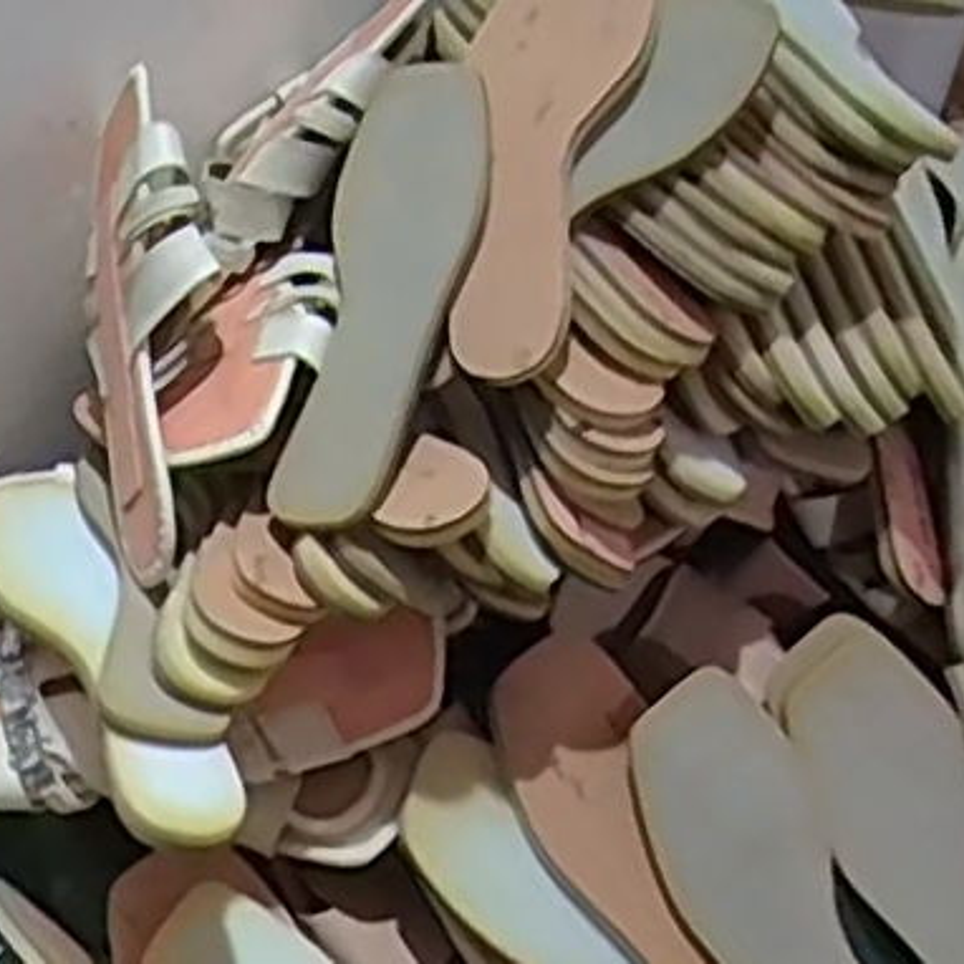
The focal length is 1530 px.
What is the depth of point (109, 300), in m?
0.691
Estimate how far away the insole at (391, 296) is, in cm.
69.2
